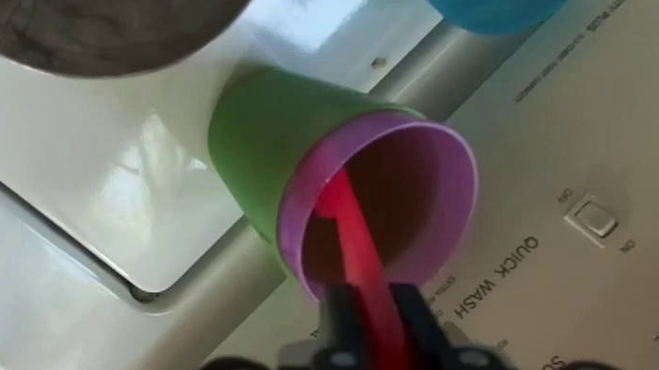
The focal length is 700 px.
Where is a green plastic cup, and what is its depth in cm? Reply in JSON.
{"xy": [298, 128], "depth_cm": 24.7}
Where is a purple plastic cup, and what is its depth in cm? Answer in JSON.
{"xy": [404, 157], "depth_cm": 27.8}
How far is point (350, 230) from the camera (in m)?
0.199
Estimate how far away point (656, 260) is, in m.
0.290
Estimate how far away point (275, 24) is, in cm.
30.1
